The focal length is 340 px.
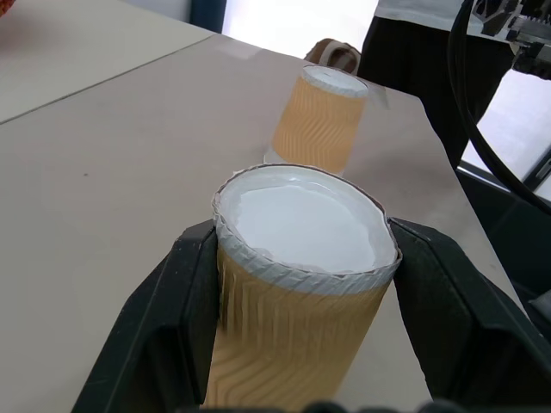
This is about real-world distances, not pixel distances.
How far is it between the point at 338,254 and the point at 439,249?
0.075 feet

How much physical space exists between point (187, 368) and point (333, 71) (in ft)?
0.774

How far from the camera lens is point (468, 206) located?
1.057 feet

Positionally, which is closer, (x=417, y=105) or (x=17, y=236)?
(x=17, y=236)

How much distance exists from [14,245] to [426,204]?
294mm

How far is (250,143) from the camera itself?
1.002 feet

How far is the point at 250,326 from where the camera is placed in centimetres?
8.1

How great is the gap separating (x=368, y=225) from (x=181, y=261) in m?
0.055

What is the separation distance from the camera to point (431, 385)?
0.232 feet

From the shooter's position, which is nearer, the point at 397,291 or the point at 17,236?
the point at 397,291

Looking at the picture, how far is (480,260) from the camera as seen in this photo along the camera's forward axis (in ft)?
0.832

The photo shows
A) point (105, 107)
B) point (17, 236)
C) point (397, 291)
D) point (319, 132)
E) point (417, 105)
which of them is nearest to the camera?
point (397, 291)

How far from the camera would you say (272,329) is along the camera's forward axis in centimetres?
7.9

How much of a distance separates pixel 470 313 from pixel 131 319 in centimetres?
6.2

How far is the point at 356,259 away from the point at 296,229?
0.018m

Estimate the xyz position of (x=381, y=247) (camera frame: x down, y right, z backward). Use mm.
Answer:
(10, 28, -91)

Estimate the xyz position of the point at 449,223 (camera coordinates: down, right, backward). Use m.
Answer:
(0.013, 0.147, -0.285)

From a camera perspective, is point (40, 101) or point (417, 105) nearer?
point (40, 101)

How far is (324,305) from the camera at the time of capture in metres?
0.075

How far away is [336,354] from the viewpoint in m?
0.087

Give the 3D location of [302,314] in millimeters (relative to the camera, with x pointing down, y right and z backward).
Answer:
(24, 6, -76)

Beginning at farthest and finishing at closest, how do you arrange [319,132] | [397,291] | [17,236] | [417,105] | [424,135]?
[417,105], [424,135], [319,132], [17,236], [397,291]

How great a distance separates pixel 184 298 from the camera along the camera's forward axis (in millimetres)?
64
